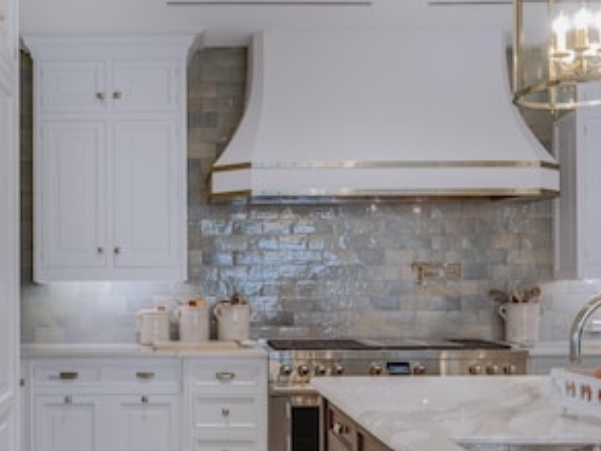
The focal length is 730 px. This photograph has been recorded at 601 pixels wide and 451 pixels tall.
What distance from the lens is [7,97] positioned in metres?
2.67

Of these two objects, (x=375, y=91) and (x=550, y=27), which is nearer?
(x=550, y=27)

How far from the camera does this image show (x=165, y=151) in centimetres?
440

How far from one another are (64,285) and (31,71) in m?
1.40

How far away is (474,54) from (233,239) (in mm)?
1836

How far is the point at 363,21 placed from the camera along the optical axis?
178 inches

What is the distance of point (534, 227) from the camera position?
515 cm

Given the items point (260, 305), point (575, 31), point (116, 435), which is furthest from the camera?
point (260, 305)

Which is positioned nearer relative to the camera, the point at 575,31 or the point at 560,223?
the point at 575,31

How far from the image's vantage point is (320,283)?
192 inches

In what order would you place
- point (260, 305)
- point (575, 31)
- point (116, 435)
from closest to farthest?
point (575, 31), point (116, 435), point (260, 305)

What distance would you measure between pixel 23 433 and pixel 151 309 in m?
1.14

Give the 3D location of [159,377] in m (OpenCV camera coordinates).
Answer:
(-0.81, 0.88, 4.09)

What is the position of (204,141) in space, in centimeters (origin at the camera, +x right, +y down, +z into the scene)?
(-64, -55, 479)

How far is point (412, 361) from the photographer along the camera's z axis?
4250 mm

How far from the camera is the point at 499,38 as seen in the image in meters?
4.81

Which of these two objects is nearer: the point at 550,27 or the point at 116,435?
the point at 550,27

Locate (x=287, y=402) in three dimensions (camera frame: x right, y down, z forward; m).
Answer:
(-0.08, 1.02, 4.16)

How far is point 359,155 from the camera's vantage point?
4448 mm

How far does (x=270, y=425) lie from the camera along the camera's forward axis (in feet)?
13.6

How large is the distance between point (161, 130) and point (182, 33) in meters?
0.59

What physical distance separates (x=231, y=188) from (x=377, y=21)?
130 cm

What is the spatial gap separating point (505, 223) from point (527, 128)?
63cm
